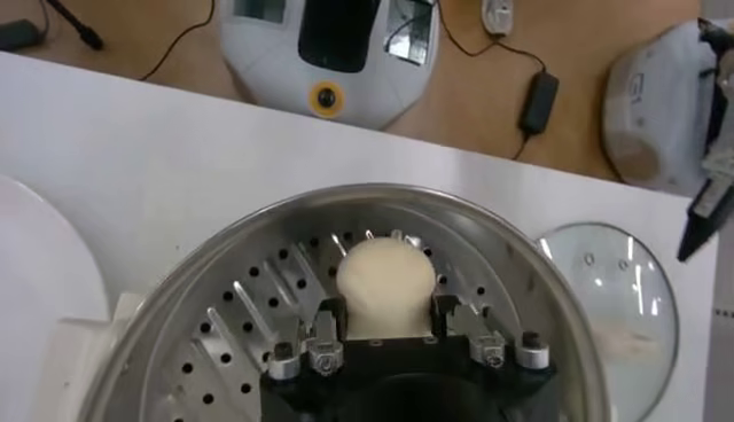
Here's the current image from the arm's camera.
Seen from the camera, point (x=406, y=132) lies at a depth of 1.219 meters.
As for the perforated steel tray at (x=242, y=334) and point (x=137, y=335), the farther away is the perforated steel tray at (x=242, y=334).
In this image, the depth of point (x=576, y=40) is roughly 1.400 meters.
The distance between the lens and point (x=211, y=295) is 0.248 meters.
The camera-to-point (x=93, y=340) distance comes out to 0.188 meters.
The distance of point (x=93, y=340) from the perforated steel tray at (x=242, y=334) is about 0.087 meters.
